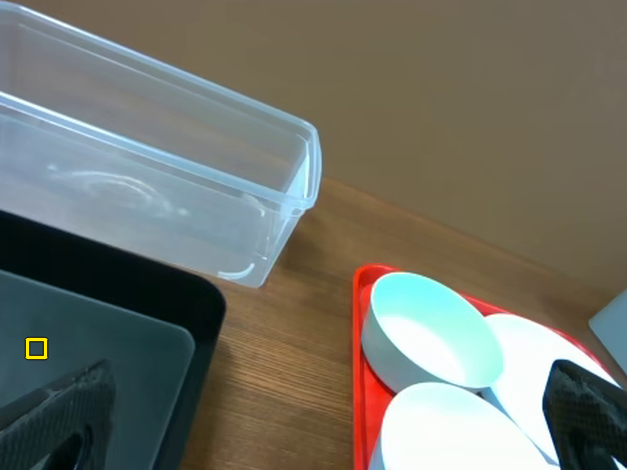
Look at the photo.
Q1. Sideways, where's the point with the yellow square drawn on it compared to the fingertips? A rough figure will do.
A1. 168 millimeters left.

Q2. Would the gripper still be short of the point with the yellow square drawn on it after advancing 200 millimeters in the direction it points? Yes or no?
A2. No.

